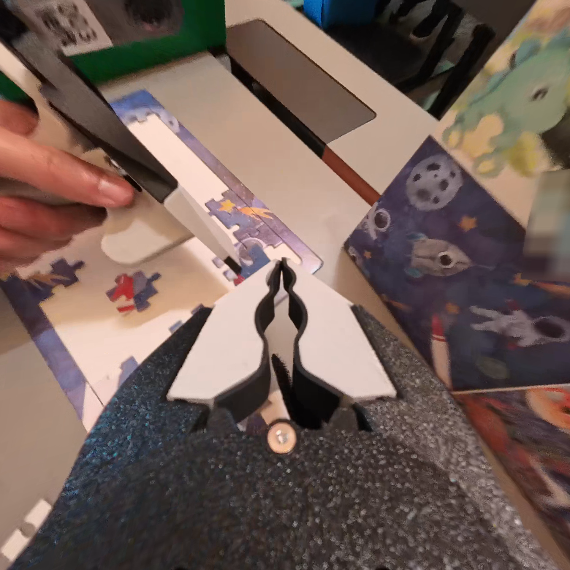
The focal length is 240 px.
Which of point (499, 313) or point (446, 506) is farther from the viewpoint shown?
point (499, 313)

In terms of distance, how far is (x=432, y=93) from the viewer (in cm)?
153.2

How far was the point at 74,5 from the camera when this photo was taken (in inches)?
4.87

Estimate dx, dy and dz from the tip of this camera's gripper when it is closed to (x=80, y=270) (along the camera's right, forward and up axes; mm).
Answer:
(-172, 50, -2)

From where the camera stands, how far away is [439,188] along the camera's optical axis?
145 millimetres

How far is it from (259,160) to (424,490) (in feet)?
0.94

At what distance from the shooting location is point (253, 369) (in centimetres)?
7.1

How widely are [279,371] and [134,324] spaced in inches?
4.74

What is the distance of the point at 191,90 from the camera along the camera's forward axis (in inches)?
11.59

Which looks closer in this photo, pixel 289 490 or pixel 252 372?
pixel 289 490

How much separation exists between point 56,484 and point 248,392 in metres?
0.18

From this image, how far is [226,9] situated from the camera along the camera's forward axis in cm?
36.8

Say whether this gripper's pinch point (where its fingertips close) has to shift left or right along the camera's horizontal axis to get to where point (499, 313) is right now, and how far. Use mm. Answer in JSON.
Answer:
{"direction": "right", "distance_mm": 127}

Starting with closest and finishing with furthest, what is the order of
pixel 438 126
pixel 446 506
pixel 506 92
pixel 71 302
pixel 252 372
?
pixel 446 506, pixel 252 372, pixel 506 92, pixel 438 126, pixel 71 302

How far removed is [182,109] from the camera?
281 mm

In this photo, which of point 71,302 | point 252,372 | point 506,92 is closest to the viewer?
point 252,372

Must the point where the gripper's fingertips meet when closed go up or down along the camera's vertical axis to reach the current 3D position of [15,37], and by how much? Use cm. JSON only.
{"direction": "up", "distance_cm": 9.0}

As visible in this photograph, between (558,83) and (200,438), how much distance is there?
0.18 meters

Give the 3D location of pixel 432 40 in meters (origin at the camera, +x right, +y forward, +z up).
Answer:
(1.078, 1.742, 1.778)

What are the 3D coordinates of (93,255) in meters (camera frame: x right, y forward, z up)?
(-0.167, 0.208, 0.026)

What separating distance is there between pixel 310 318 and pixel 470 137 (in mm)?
130

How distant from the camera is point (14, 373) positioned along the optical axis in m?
0.17

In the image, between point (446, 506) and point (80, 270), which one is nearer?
point (446, 506)

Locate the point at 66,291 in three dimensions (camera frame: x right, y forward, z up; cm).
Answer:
(-17.8, 19.5, -0.5)

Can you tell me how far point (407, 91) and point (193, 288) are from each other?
6.519 ft

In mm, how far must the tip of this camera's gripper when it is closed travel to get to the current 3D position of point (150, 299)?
123

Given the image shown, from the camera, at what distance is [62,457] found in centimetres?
15.6
